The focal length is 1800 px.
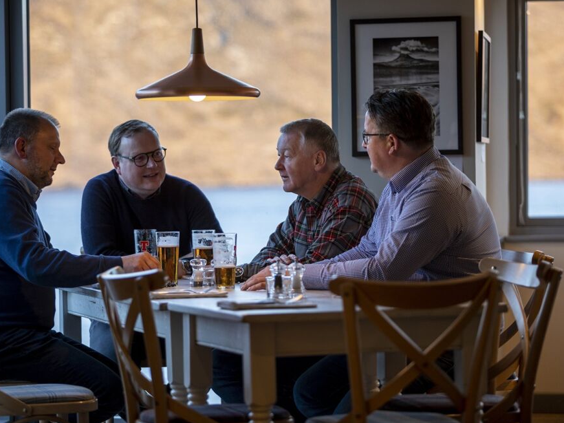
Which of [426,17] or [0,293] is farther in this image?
[426,17]

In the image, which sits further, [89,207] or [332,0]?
[332,0]

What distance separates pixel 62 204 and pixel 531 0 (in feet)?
9.17

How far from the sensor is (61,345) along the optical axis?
6.35 meters

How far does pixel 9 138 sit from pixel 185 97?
2.32ft

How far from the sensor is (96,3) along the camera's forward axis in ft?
30.3

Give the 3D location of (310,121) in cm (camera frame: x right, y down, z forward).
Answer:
(12, -36, 718)

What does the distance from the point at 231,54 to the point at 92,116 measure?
0.79 metres

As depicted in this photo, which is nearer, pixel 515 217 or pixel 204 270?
pixel 204 270

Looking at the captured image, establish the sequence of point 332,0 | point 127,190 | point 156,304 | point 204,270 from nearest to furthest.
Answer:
point 156,304, point 204,270, point 127,190, point 332,0

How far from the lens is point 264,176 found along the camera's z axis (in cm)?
912

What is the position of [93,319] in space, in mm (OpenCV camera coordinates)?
(-721, 412, 6858)

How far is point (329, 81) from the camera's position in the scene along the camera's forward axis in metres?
8.99

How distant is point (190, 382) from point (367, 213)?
1893 mm

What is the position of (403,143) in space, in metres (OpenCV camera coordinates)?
(0.41, -0.23, 6.09)

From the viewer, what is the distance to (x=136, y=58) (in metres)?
9.20

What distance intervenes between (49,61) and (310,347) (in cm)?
485

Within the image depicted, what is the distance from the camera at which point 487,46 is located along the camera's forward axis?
9.36 meters

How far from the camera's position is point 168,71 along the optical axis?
9206 mm

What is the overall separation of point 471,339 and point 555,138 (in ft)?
17.1

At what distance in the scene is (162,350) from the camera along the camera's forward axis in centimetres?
750

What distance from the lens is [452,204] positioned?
5622 millimetres

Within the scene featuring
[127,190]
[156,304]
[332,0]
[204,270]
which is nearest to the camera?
[156,304]
